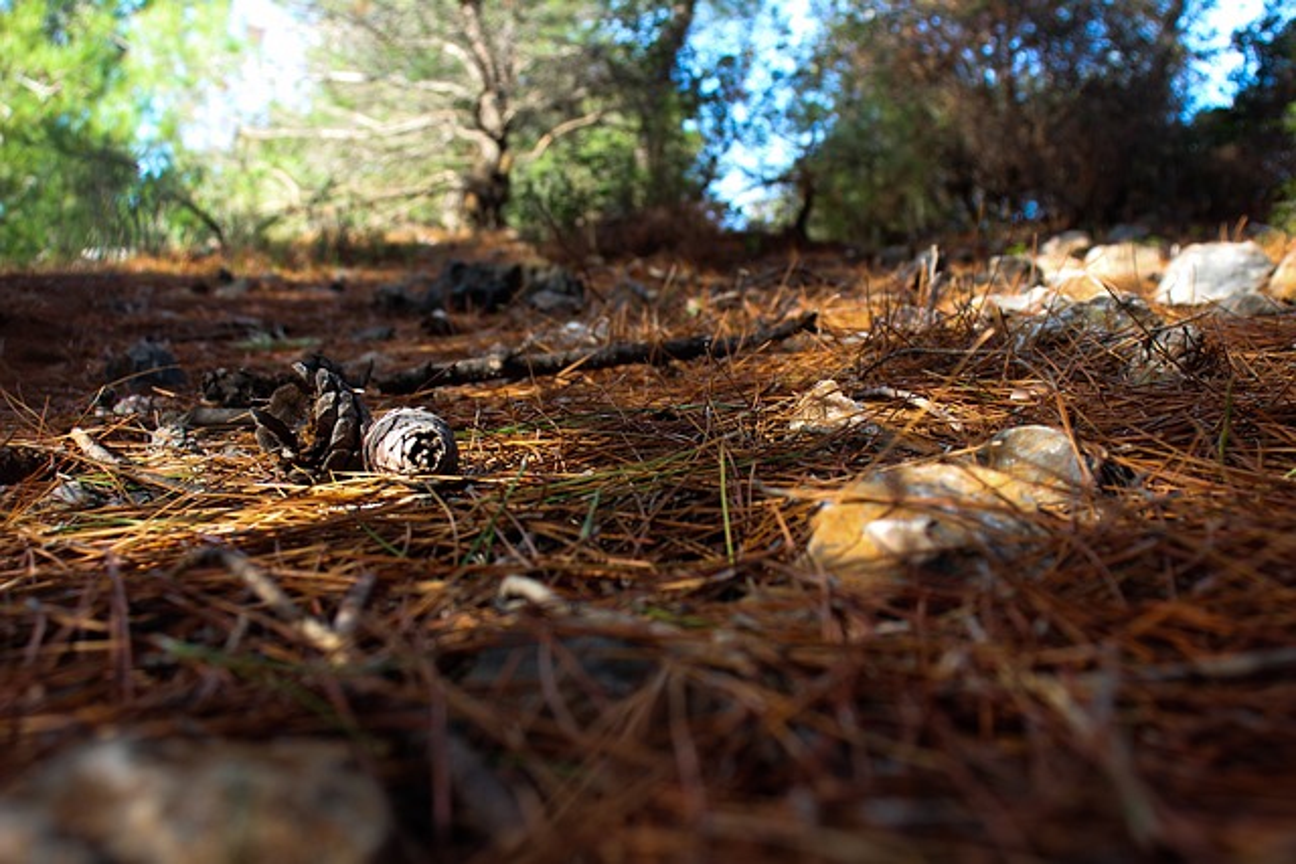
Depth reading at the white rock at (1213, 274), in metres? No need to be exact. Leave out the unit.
1.7
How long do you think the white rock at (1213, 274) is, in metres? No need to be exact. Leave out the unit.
0.2
